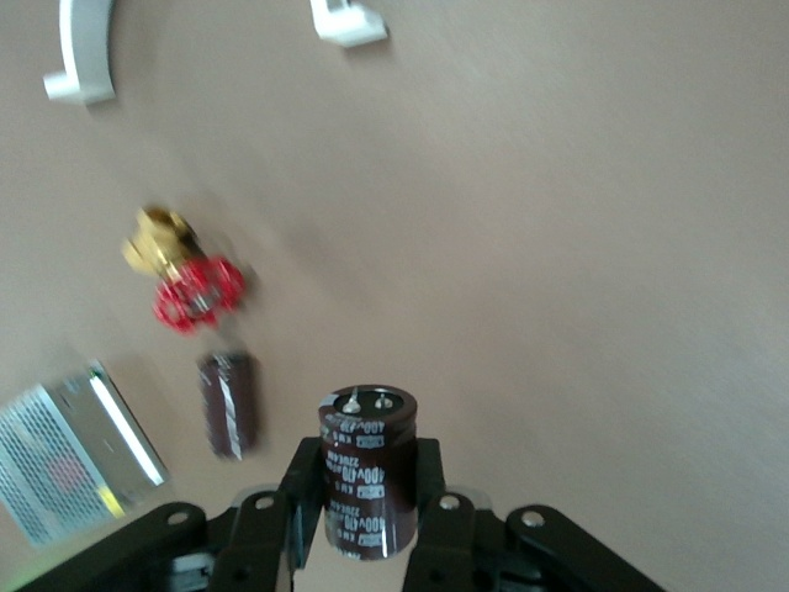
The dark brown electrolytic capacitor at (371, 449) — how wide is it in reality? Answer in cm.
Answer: Maybe 2.7 cm.
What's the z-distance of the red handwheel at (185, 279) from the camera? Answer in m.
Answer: Close to 0.254 m.
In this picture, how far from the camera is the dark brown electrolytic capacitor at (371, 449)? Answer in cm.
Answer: It's roughly 13.4 cm from the lens.
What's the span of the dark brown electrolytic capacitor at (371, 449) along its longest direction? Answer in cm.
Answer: Roughly 5.2 cm at its longest.
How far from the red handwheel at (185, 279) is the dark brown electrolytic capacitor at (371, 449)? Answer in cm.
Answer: approx 16.8 cm
